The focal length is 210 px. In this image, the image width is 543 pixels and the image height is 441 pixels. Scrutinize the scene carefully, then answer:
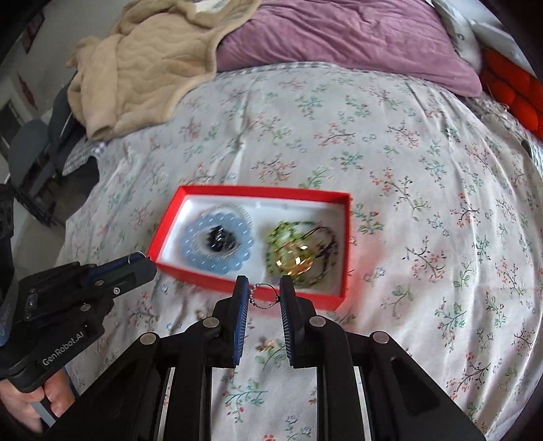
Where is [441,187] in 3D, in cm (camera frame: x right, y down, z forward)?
(22.8, -5.6, 19.6)

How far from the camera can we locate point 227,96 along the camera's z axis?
0.352 metres

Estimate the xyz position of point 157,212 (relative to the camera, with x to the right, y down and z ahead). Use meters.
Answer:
(-0.156, -0.025, 0.275)

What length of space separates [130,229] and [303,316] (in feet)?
0.977

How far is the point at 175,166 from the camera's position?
31.6cm

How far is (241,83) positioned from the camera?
1.176 ft

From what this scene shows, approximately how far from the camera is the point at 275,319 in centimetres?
17.9

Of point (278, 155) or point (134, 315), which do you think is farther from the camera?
point (278, 155)

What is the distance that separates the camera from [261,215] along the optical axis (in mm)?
200

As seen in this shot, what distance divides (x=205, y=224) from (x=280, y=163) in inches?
5.26

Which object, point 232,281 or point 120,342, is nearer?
point 232,281

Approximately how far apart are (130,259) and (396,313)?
0.743 feet

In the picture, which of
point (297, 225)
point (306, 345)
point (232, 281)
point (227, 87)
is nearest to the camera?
point (306, 345)

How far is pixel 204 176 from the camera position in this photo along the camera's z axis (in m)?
0.287

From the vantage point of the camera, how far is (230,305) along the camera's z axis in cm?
9.0

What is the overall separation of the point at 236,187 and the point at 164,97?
41.9 cm

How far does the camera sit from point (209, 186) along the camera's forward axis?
0.207 metres

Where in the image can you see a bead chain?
[263,294]
